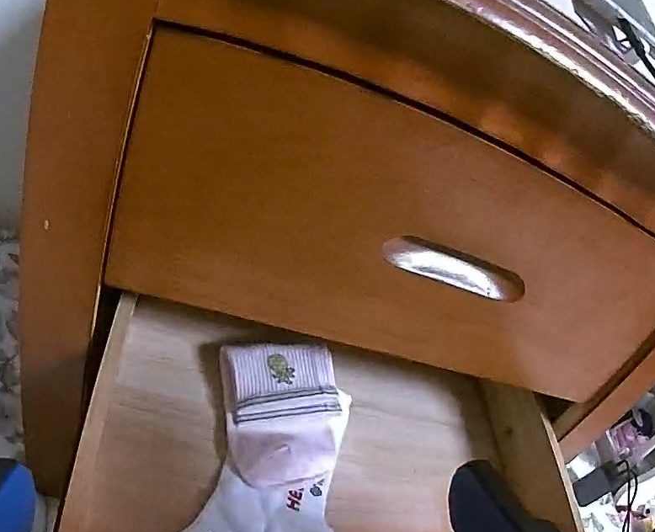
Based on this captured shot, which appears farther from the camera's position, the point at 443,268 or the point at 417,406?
the point at 417,406

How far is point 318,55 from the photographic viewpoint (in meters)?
0.199

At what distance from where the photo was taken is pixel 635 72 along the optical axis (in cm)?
18.9

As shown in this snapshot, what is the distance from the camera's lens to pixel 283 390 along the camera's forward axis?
0.345 metres

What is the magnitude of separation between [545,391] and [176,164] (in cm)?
30.4

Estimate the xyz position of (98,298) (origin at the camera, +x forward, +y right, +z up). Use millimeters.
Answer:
(270, -129, -17)

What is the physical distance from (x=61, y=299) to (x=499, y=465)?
1.247ft

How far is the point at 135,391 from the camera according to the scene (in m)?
0.326

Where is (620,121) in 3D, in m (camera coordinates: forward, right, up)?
(0.222, 0.149, 0.074)

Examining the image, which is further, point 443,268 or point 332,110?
point 443,268

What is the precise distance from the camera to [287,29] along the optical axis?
191 millimetres

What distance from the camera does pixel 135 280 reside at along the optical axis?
10.31 inches

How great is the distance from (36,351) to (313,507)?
206mm

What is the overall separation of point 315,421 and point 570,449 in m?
0.243

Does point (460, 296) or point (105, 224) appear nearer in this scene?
point (105, 224)

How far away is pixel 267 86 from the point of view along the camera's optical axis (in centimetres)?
20.7

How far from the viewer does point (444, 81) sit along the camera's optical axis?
8.27 inches

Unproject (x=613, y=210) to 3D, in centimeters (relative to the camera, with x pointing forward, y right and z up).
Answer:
(26.2, 16.5, 3.4)

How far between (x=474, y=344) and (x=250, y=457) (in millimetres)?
160

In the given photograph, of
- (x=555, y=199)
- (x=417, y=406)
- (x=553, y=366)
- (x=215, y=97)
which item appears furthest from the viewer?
(x=417, y=406)

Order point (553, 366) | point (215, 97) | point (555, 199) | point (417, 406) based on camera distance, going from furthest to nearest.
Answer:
point (417, 406) → point (553, 366) → point (555, 199) → point (215, 97)

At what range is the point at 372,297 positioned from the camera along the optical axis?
287 millimetres

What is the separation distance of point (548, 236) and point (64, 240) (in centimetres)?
25.6
